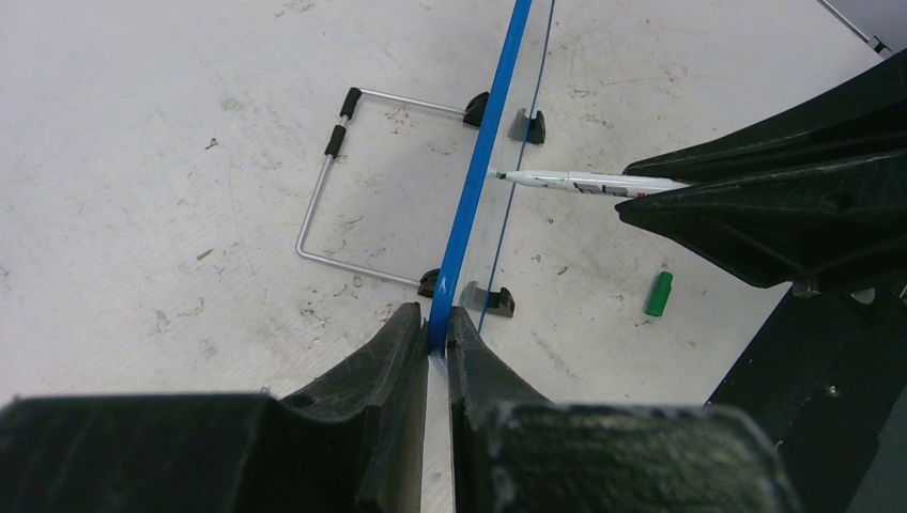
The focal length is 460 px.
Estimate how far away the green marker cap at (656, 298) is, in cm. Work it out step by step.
Physical span ≈ 4.3 cm
Endpoints: (650, 317), (667, 271)
Span in pixels = sqrt((667 - 650)^2 + (317 - 271)^2) = 49 px
Distance from the camera = focal length * physical span / span in pixels = 460 * 4.3 / 49 = 40.4 cm
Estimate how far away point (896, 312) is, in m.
0.428
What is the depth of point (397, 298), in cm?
35.2
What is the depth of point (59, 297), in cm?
31.0
